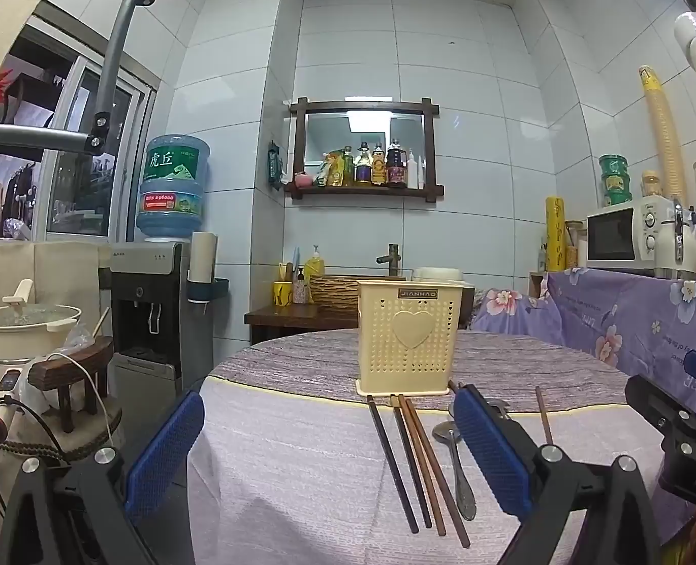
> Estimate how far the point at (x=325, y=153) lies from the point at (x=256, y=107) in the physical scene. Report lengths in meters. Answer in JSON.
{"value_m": 0.48}
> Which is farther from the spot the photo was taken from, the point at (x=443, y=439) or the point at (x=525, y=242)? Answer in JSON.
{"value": "point at (x=525, y=242)"}
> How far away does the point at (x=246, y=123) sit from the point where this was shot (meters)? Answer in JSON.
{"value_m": 1.12}
